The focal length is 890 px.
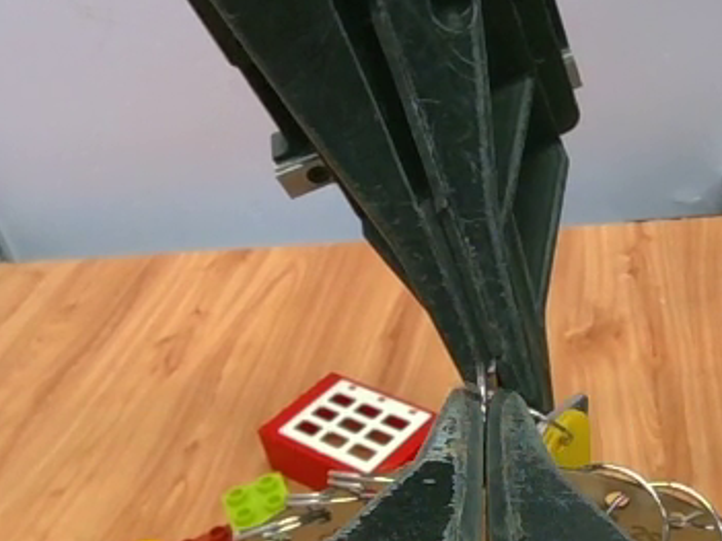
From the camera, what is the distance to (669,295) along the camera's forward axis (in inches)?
24.32

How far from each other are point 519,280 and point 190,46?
0.695 meters

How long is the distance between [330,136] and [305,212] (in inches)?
27.92

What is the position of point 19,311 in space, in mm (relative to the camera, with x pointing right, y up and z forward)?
(-283, -36, 799)

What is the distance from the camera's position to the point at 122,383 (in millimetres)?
671

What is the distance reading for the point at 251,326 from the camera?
70.3 centimetres

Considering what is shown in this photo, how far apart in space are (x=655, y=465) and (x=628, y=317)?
0.490 ft

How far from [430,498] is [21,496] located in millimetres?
544

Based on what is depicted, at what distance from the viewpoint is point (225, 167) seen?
2.832 ft

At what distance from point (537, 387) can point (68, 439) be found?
20.41 inches

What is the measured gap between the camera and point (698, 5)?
69.5 cm

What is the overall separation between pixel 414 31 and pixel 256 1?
0.028m

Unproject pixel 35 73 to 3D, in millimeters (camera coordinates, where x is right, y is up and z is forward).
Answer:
(-286, 176, 856)

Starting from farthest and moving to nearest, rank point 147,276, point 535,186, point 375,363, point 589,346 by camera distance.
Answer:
point 147,276
point 375,363
point 589,346
point 535,186

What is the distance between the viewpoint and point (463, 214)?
0.540ft

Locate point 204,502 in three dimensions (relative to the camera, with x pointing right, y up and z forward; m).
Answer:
(-0.090, -0.137, 0.538)

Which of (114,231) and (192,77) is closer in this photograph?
(192,77)

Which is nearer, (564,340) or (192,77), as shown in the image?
(564,340)

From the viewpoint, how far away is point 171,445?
0.593 metres

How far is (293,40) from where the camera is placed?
0.532 ft

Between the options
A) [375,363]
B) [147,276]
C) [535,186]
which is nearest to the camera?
[535,186]

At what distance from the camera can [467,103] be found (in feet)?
0.527

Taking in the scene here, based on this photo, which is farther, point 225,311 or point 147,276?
point 147,276
